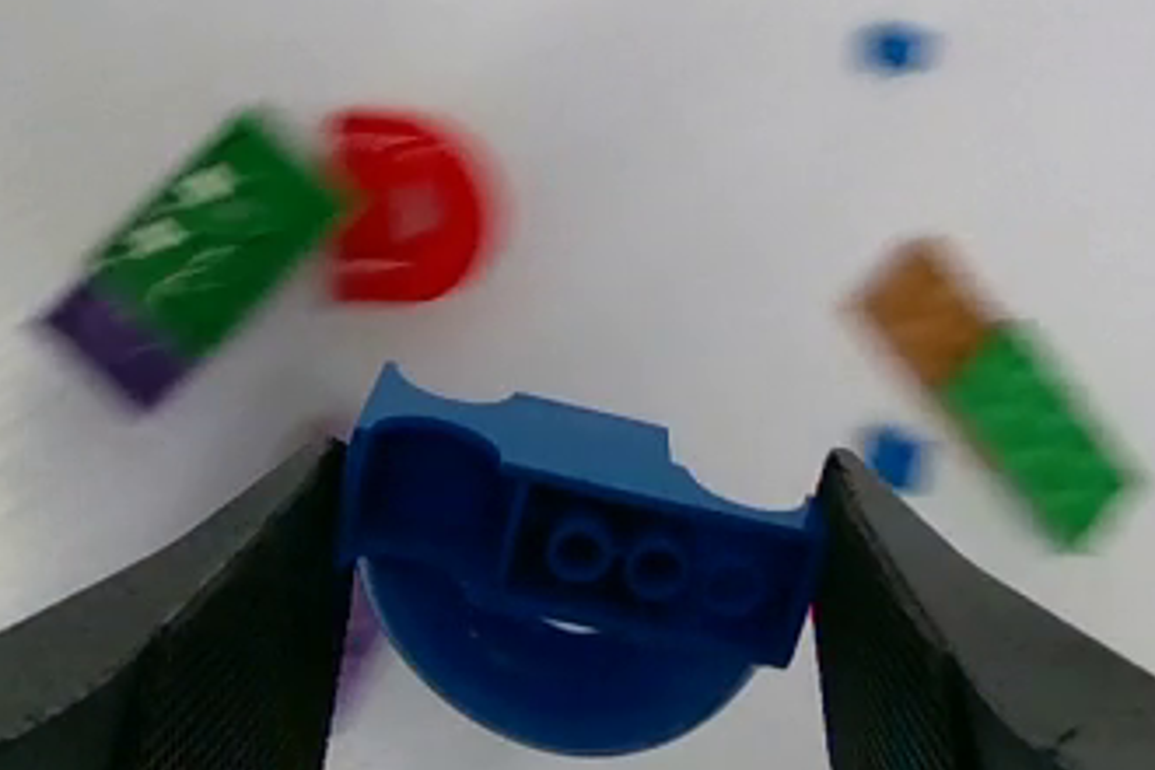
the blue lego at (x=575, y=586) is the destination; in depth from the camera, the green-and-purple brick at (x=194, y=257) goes closer
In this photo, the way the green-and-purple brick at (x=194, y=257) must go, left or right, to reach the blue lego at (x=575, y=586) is right.
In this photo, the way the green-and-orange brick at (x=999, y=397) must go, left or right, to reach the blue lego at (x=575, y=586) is left.
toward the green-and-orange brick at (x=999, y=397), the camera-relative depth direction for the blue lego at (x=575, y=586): farther
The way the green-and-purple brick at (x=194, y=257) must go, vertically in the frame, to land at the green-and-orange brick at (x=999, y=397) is down.
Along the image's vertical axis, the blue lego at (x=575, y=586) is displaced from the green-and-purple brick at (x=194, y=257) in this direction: down.
